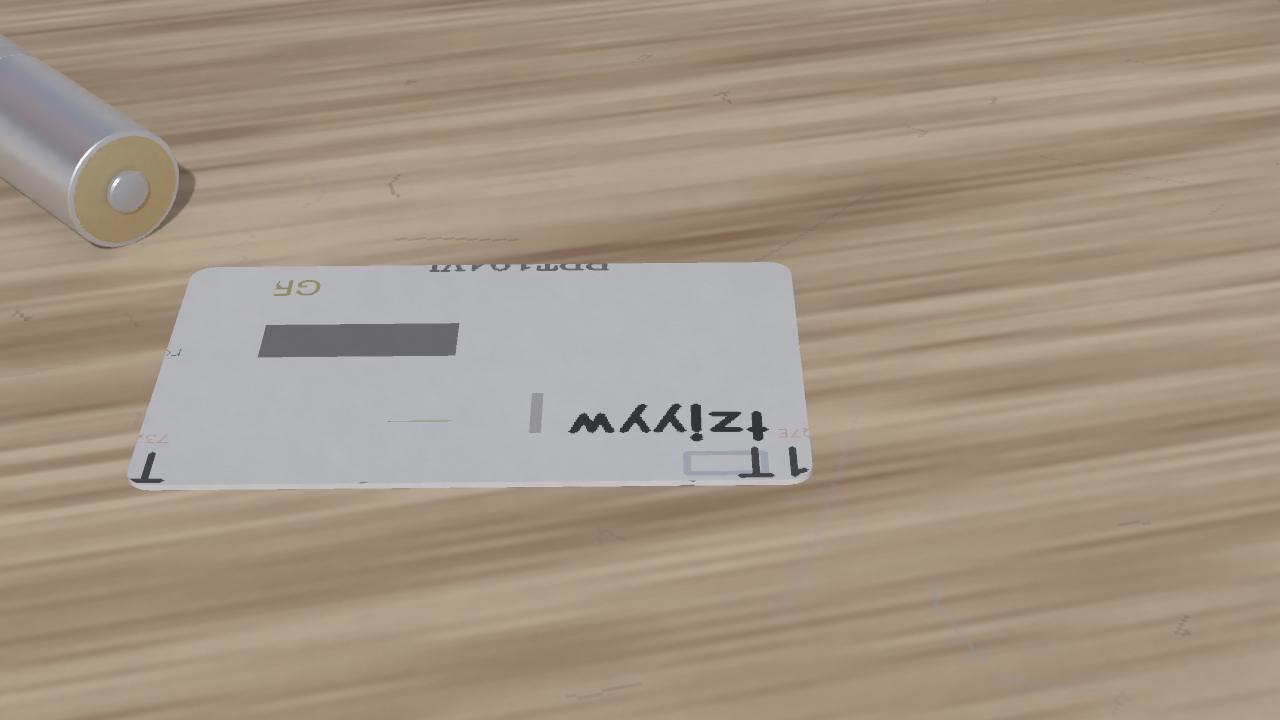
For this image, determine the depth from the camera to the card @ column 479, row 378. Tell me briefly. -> Looks like 30.6cm.
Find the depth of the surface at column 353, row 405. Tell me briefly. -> It's roughly 30.1cm from the lens.
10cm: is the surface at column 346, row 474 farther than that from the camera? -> Yes.
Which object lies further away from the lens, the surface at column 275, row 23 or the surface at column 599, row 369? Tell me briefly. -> The surface at column 275, row 23 is further.
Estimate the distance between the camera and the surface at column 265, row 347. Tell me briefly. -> The surface at column 265, row 347 sits about 31.3cm away.
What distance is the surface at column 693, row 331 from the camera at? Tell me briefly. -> Looks like 31.6cm.
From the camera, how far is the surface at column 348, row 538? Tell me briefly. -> I'd say 27.8cm.
